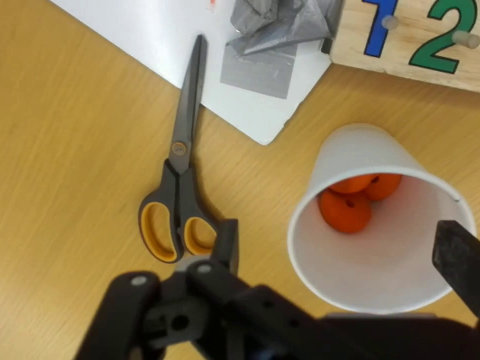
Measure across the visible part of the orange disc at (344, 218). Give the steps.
True size ≈ 2.8 cm
Opposite edges: (343, 232), (346, 194)
Size in the image = sqrt((346 - 343)^2 + (232 - 194)^2) = 38 px
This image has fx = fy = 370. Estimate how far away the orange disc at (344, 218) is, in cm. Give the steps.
Distance from the camera = focal length * true size / size in the image = 370 * 2.8 / 38 = 27.3 cm
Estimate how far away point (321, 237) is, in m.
0.23
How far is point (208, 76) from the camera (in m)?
0.26
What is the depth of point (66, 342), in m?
0.43
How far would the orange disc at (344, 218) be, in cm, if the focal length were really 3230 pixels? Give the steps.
Distance from the camera = focal length * true size / size in the image = 3230 * 2.8 / 38 = 238.0 cm
